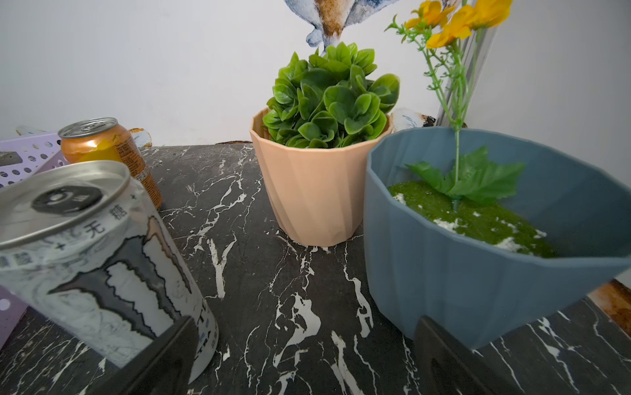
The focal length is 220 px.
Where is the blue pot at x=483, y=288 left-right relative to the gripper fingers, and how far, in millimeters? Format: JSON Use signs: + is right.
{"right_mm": 81}

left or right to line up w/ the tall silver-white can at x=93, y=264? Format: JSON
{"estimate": "left"}

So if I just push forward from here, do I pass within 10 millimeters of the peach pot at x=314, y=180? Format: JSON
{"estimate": false}

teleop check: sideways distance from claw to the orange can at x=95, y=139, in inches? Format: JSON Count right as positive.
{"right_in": -9.0}

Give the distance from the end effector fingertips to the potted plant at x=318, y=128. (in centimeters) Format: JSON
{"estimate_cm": 13.7}

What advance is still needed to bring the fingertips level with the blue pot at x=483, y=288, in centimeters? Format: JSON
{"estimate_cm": 1.2}

